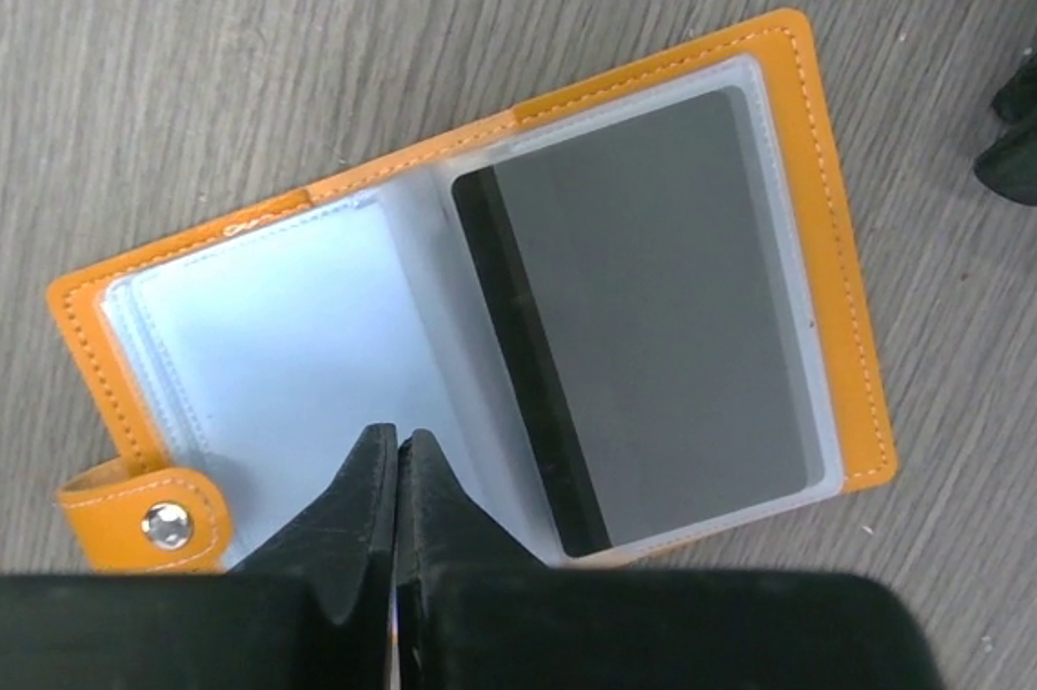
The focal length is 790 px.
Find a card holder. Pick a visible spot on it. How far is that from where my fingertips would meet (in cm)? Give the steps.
Where the fingertips would meet: pixel (394, 445), depth ≈ 14.9 cm
Card holder: pixel (282, 329), depth ≈ 15.6 cm
Ahead = object depth - fingertip depth = 15.6 - 14.9 = 0.7 cm
Right of the fingertips ≈ -2.2 cm
Down from the fingertips ≈ -2.2 cm
Total distance = sqrt(ahead^2 + right^2 + down^2) = sqrt(0.7^2 + (-2.2)^2 + (-2.2)^2) = 3.2 cm
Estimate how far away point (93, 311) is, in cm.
15.9
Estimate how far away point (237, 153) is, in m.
0.156
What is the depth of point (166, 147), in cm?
15.5
